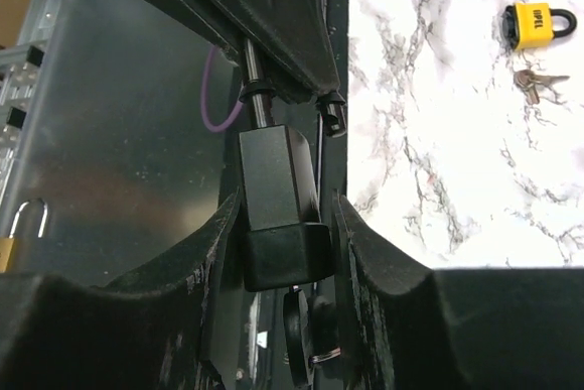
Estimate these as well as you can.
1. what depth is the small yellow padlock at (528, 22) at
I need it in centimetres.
41.4
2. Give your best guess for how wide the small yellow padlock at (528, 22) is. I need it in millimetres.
46
